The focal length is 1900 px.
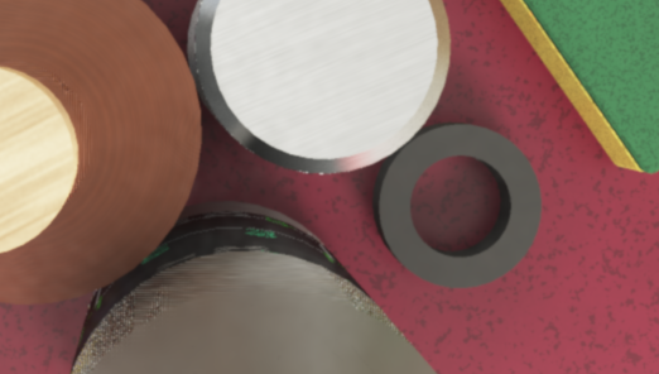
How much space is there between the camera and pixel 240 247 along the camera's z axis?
46.2 cm

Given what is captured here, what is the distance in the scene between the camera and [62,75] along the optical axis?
36.6 centimetres

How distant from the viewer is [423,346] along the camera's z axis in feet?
2.023

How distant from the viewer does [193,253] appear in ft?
1.517

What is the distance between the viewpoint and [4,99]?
302 mm

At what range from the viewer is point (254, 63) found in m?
0.483

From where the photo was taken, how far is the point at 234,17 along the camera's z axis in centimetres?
48.2

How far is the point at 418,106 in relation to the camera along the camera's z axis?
48.8 cm
